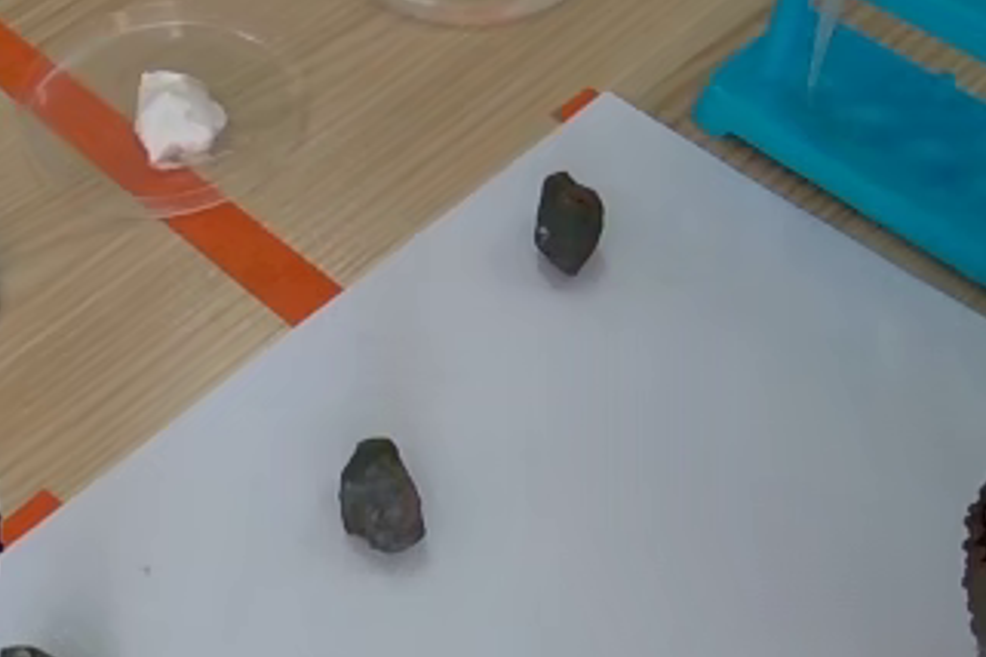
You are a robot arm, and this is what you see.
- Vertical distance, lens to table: 271 mm.
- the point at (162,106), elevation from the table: 16 mm.
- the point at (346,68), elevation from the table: 0 mm.
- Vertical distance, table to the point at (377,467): 23 mm.
